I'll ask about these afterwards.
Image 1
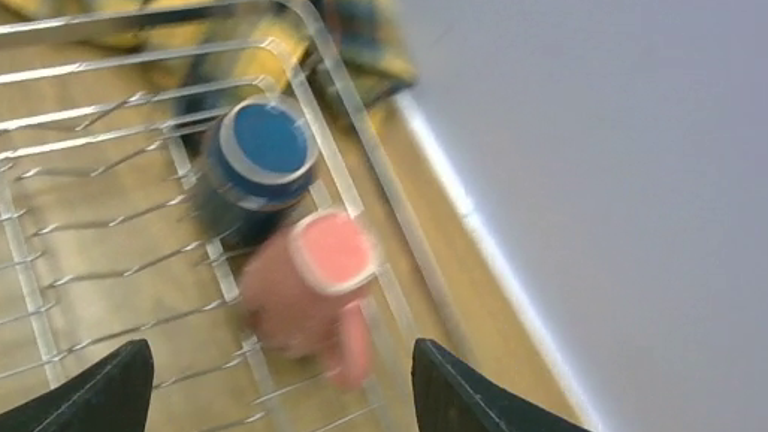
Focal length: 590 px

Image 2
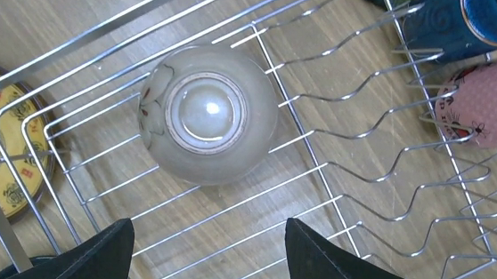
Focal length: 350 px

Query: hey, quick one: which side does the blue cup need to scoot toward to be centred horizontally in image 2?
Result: left
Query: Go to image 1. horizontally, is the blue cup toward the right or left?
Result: left
